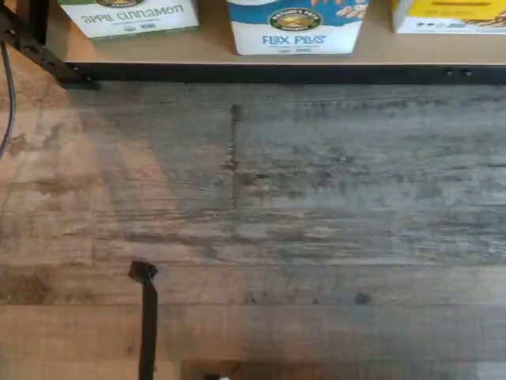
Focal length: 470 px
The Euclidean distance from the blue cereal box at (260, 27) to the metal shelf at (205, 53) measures 96 millimetres.
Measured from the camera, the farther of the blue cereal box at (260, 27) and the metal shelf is the metal shelf.
